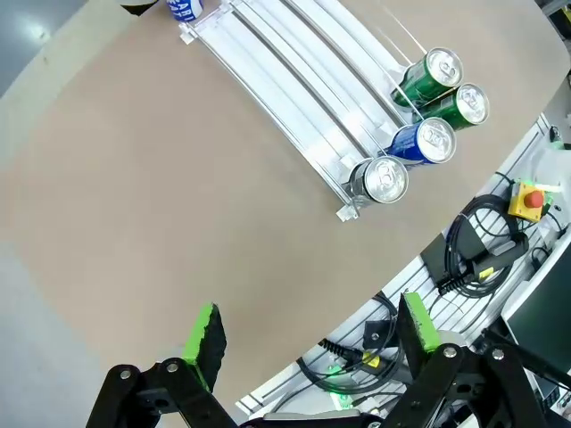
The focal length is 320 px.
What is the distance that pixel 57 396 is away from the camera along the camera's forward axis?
1136 millimetres

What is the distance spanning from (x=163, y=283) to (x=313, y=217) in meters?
0.25

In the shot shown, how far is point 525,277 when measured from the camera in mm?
654

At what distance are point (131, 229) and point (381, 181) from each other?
1.184ft

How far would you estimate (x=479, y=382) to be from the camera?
8.3 centimetres

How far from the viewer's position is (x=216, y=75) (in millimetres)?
442

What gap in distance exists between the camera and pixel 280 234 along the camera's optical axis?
467mm

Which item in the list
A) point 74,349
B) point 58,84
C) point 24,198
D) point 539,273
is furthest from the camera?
point 58,84

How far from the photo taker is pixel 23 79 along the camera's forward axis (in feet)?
3.99

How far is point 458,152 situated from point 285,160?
28.5 centimetres

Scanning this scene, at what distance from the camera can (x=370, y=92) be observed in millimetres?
452

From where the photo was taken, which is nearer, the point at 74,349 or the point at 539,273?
the point at 539,273

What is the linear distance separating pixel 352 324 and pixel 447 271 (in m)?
0.23

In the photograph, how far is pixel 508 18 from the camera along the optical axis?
18.12 inches

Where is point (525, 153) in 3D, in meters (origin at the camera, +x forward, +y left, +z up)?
(0.634, -0.597, 0.160)

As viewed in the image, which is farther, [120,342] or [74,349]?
[74,349]

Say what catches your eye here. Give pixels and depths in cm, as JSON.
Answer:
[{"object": "red button", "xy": [526, 201], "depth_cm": 56.2}]

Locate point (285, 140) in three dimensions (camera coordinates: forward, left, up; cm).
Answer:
(45.6, -0.1, 11.2)
